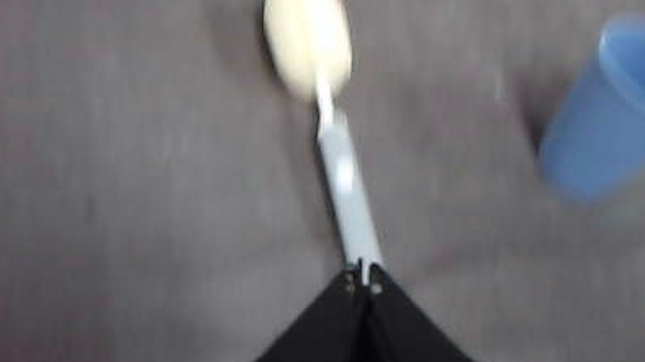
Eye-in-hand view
the cup side-to-side offset from the fingertips = right 0.161 metres
forward gap from the jaw tips along the tool axis to the cup = 0.306 metres
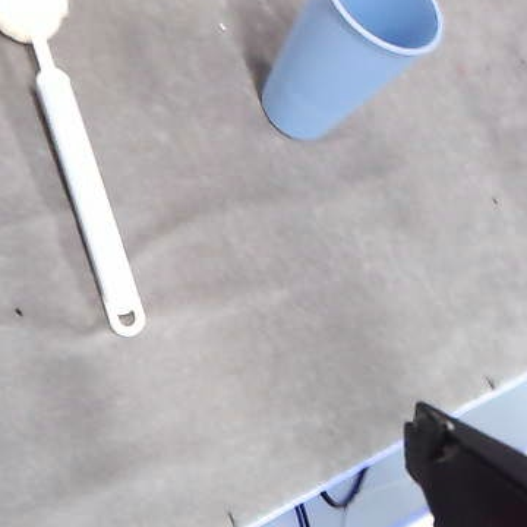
the cup side-to-side offset from the fingertips = right 0.086 metres
forward gap from the jaw tips along the tool axis to the cup = 0.326 metres
